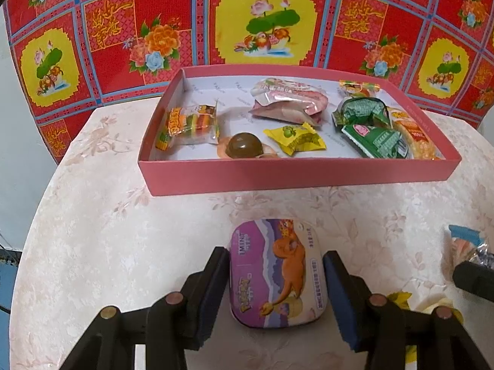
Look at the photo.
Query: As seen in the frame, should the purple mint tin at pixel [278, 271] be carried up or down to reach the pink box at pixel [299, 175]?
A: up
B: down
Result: A
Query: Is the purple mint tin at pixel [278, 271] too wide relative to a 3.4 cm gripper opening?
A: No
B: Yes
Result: B
